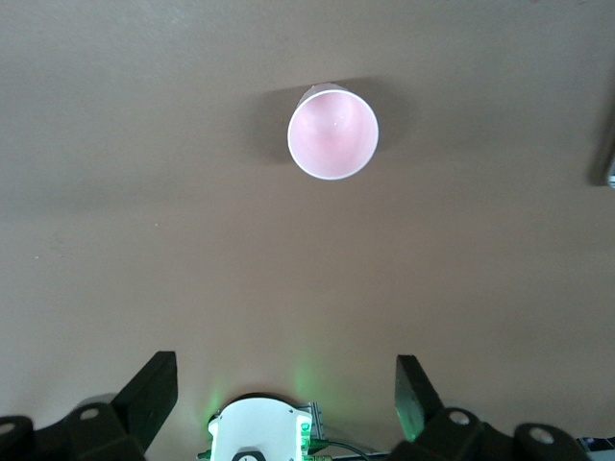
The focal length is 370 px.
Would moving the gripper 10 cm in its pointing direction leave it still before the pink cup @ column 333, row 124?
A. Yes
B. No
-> A
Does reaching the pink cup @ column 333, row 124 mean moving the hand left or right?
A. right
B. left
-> A
